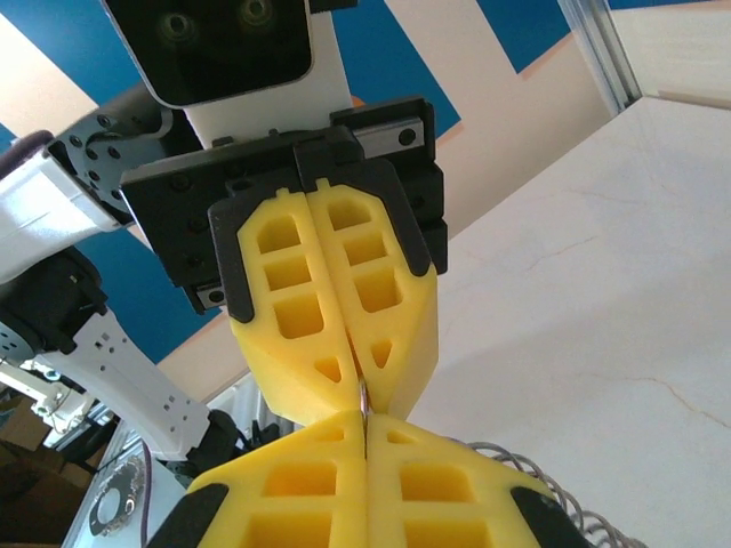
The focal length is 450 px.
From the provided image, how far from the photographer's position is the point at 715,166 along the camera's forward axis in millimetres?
495

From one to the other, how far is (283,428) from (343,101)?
611 mm

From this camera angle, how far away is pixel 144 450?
85.5cm

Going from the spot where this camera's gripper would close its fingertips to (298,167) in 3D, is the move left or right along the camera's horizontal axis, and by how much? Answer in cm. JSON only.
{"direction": "left", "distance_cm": 1.9}

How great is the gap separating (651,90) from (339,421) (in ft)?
2.64

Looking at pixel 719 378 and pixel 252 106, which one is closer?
pixel 252 106

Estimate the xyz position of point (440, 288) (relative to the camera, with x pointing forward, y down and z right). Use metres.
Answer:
(0.670, 0.021, 0.115)

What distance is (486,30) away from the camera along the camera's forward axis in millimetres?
670

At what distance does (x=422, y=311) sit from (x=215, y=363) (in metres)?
0.85

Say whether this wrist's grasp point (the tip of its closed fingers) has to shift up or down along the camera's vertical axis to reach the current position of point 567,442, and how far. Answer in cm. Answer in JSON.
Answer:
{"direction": "down", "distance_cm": 11.3}

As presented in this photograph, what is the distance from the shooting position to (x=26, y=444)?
2.42m

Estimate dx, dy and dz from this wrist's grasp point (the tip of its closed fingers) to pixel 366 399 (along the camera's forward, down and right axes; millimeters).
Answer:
(0, -7, -1)

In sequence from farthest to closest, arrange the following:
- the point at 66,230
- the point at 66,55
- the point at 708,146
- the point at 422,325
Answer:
the point at 66,55 > the point at 708,146 > the point at 66,230 > the point at 422,325

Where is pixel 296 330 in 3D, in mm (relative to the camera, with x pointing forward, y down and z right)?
(108, 14, -16)

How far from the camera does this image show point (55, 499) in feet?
8.12

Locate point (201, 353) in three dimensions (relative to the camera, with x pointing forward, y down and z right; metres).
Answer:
(0.868, 0.154, -0.313)

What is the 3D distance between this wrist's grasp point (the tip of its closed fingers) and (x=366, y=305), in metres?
0.03

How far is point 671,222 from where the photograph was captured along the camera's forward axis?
480mm

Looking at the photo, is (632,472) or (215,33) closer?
(215,33)

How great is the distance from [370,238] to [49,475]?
3138 millimetres

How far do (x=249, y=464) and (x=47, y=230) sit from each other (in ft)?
0.97

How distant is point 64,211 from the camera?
0.890 ft

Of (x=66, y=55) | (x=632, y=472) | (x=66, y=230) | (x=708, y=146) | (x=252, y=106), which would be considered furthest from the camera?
(x=66, y=55)

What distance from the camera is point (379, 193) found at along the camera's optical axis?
0.12m

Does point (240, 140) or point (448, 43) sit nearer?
point (240, 140)

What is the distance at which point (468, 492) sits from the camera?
0.07 meters
